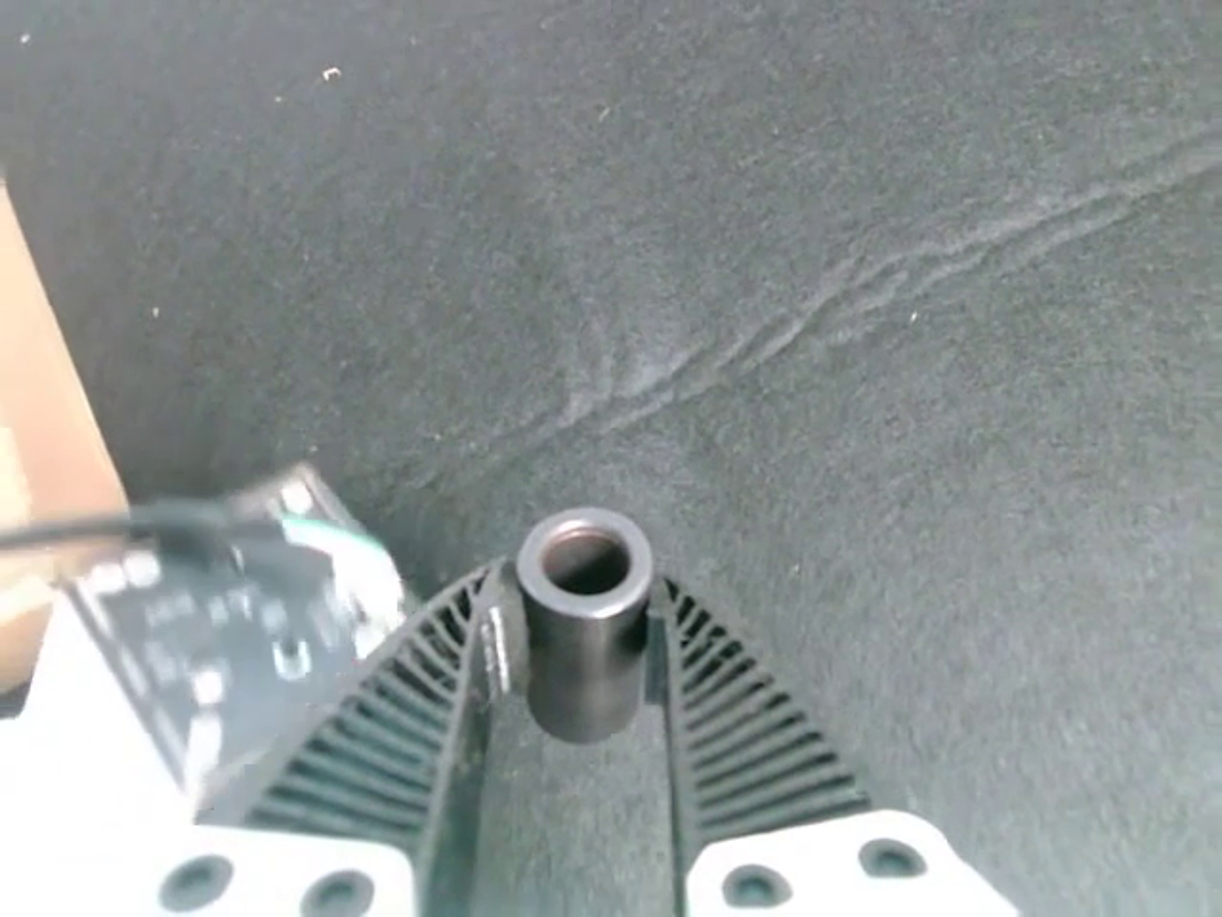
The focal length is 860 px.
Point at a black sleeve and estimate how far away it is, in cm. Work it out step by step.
Position in the image: (575, 677)
Edges: (530, 631), (648, 619)
Apparent span = √((648 - 530)² + (631 - 619)²) = 119 px
Physical span ≈ 1.7 cm
Distance = focal length × physical span / apparent span = 860 × 1.7 / 119 = 12.3 cm
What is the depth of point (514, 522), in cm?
21.8
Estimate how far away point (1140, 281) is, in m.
0.227
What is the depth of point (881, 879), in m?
0.077
